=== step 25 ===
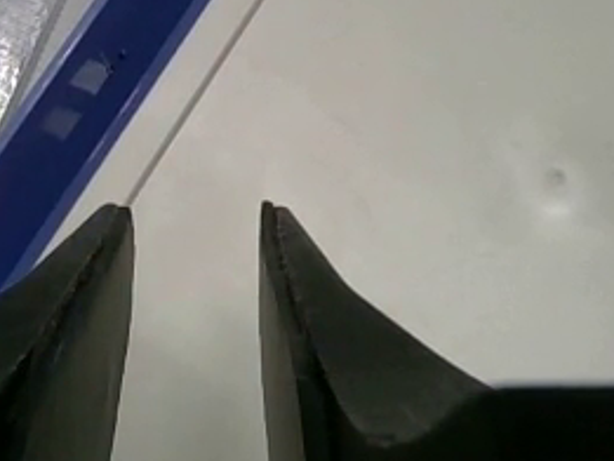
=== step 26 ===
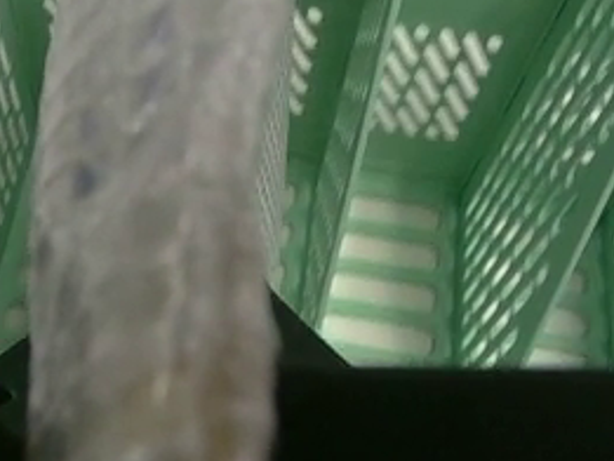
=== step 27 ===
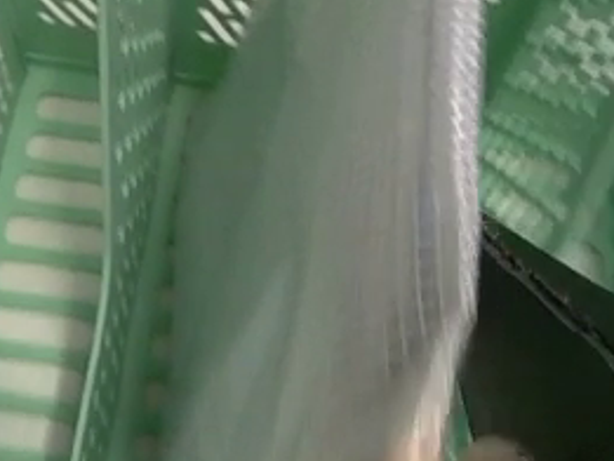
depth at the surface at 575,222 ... 32.6 centimetres
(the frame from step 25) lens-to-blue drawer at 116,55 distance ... 33.2 centimetres
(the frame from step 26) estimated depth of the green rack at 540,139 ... 38.6 centimetres
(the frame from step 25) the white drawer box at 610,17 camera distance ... 21.3 centimetres
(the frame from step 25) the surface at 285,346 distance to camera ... 9.7 centimetres
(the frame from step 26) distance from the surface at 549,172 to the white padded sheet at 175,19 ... 31.4 centimetres
